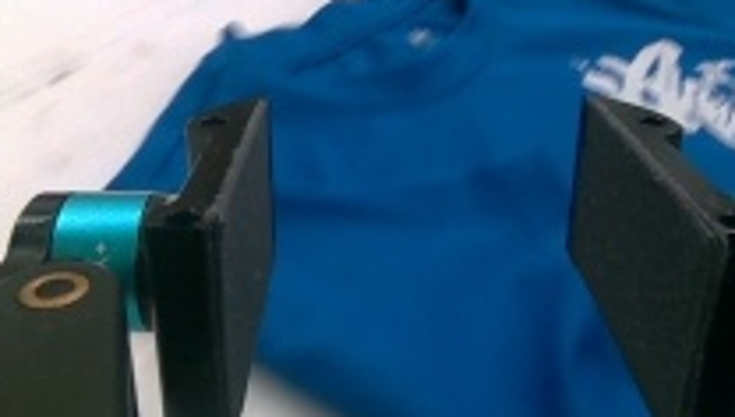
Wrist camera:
Question: what depth is pixel column 287, row 153 at
No need to be exact.
Answer: approx. 239 mm

Question: what depth is pixel column 485, row 298 at
No need to be exact.
Answer: approx. 210 mm

Question: what depth is pixel column 563, row 54 at
No need to be exact.
Answer: approx. 316 mm

Question: what depth is pixel column 496, row 47 at
No need to be exact.
Answer: approx. 307 mm

Question: what depth is pixel column 457, row 150 at
No need to be exact.
Answer: approx. 256 mm

